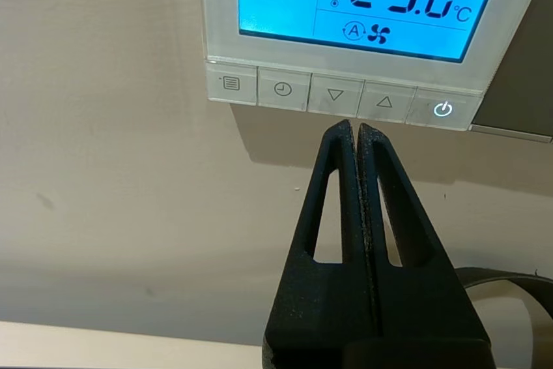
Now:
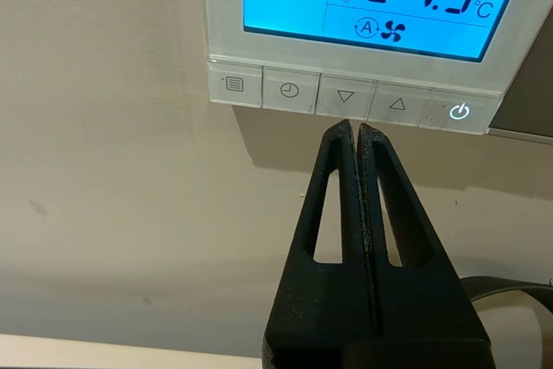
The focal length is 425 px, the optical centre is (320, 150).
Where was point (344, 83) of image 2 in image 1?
[334, 82]
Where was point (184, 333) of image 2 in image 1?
[185, 323]
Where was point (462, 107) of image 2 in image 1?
[445, 105]
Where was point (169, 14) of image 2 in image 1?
[169, 17]
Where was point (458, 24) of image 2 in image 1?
[439, 27]
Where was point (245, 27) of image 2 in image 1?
[241, 30]
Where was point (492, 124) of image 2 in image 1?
[474, 121]
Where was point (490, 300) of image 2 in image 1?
[479, 290]
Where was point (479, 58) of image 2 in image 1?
[460, 59]
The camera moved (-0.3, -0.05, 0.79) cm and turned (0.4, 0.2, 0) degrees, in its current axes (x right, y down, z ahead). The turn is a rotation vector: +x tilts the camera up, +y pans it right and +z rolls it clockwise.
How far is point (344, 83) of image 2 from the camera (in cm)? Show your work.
Same point in image 1: (334, 82)
Lens distortion: small
Corrected for the turn = (334, 82) rotated by (-0.4, -0.2, 0) degrees = (333, 85)
Parallax in x = 333 − 344 = -11 px
Pixels from centre = 333 − 320 = 13 px
Depth = (focal length × move right − pixels from centre × move ahead) / parallax = (425 × (-0.3) − 13 × 0.79) / (-11) = (-127.5 − 10.27) / (-11) = -137.77 / (-11) = 12.5 cm
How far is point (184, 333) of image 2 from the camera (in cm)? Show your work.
Same point in image 1: (185, 323)
Lens distortion: small
Corrected for the turn = (185, 323) rotated by (-0.4, -0.2, 0) degrees = (183, 327)
Parallax in y = 327 − 333 = -6 px, too small to triangulate
Estimated depth ≈ 28.2 cm
